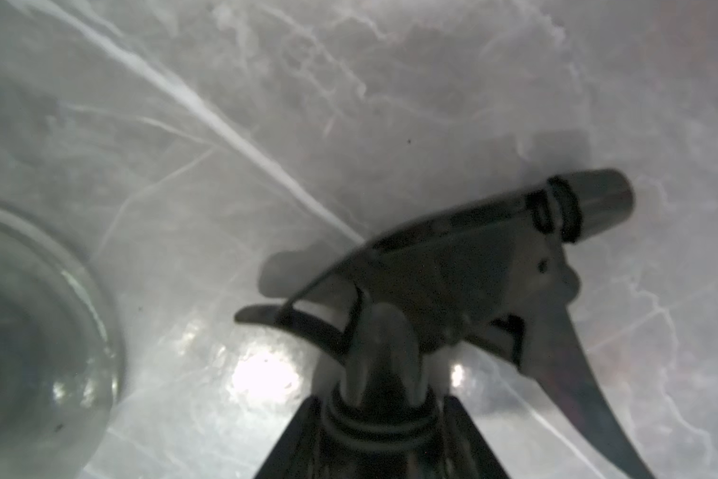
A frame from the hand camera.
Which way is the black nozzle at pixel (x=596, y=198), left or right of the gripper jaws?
I'd say right.
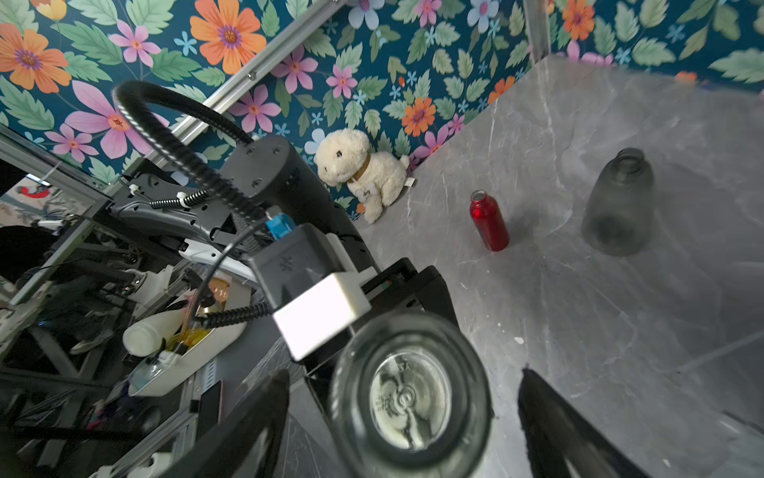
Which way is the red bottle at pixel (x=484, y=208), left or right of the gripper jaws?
I'd say right.
